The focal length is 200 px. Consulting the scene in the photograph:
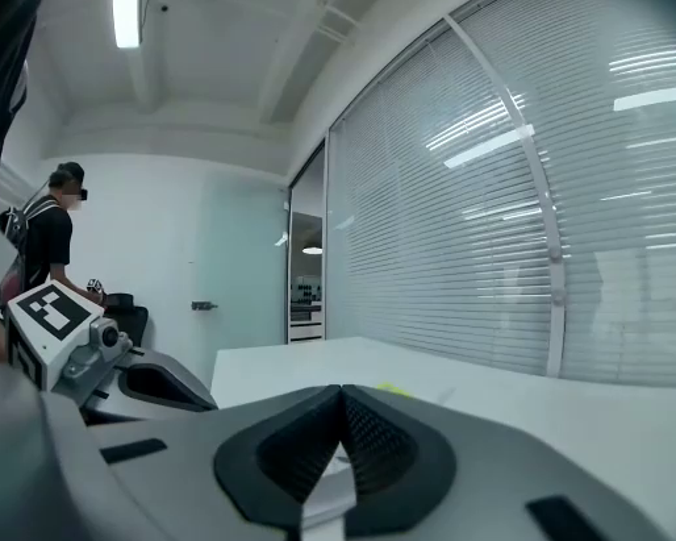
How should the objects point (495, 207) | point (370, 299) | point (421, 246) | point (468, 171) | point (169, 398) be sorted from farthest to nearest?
point (370, 299), point (421, 246), point (468, 171), point (495, 207), point (169, 398)

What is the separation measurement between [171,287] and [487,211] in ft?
7.012

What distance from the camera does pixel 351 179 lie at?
42.61 inches

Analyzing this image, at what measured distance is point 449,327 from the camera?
0.552 meters

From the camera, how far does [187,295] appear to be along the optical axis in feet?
4.962

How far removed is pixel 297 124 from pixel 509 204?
7.929ft

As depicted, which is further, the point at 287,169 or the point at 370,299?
the point at 287,169

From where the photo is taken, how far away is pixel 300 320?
2263mm

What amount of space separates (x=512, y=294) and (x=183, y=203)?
7.592ft

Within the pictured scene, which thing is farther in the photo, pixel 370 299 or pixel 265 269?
pixel 265 269

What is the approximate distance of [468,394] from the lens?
0.988 feet

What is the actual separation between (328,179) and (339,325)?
96.3 centimetres

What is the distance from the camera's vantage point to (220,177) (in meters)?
1.766

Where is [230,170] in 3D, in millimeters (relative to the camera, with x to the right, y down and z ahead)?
(-1100, -1052, 1830)

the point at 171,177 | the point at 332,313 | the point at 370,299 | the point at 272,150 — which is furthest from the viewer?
the point at 272,150

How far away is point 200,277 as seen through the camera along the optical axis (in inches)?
62.62

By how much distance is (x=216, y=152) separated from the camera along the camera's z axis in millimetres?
1798

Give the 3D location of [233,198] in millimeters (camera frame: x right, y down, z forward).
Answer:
(-1033, -734, 1815)

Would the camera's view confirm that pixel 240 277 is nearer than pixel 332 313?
No

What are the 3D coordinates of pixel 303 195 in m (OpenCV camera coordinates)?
(-0.401, -0.872, 2.237)

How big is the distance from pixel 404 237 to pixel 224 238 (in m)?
1.666

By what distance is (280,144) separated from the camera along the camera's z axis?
2219 mm

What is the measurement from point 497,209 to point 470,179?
0.138m
